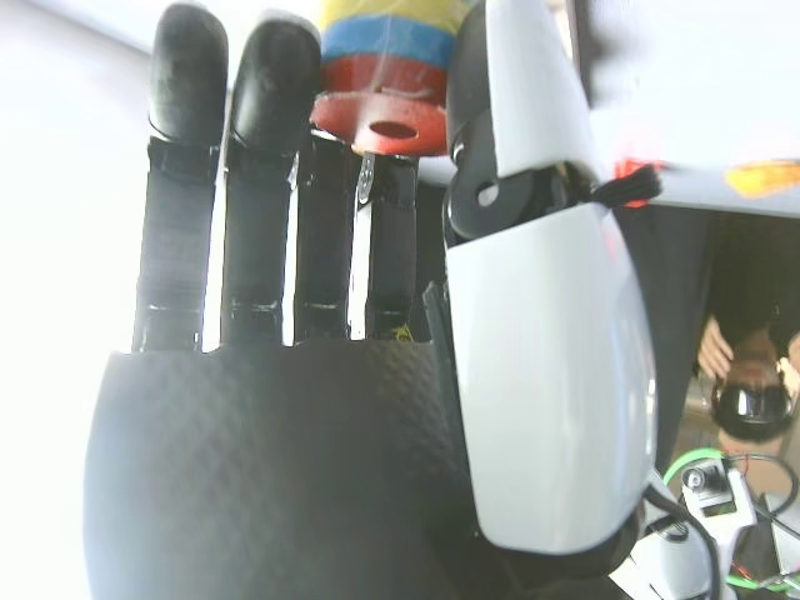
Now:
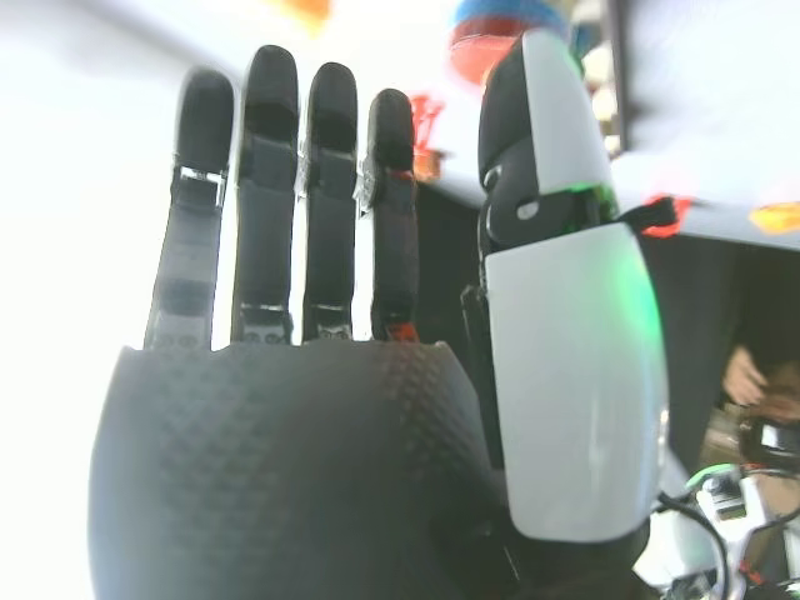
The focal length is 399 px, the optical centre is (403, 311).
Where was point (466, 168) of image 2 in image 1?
hidden
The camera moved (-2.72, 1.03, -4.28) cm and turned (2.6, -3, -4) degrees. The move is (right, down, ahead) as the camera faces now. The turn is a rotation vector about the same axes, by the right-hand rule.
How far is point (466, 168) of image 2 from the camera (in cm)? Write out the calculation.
In image 1: hidden, so can't triangulate
Estimated depth ≈ 46.0 cm
